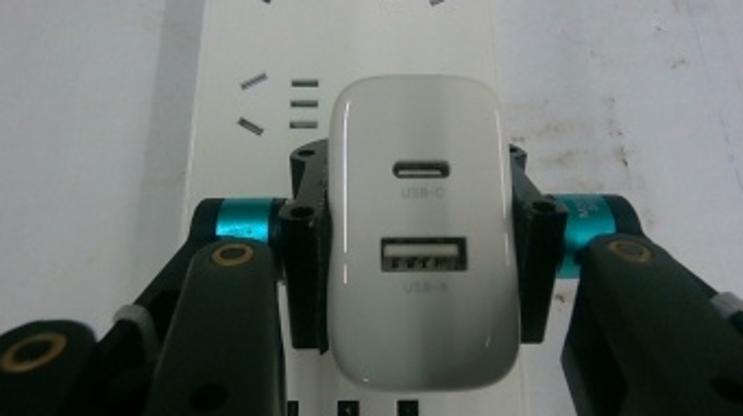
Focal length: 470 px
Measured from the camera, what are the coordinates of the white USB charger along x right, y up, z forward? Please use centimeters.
[1.1, -0.4, 8.8]
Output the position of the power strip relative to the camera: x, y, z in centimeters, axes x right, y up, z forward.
[-0.4, 4.9, 13.6]
